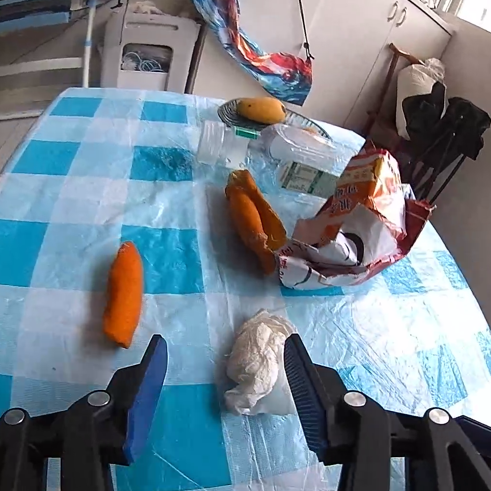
Estimate the real-world distance between the crumpled tissue @ (258,368) and the carton @ (305,178). That's roughly 17.4 centimeters.
The crumpled tissue or the crumpled snack bag: which one is nearer the camera? That's the crumpled tissue.
Determine whether the orange peel is narrower than 5 centimeters. Reply YES or NO. YES
depth check: the carton vs the tabletop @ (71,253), which is farther The carton, I'd say.
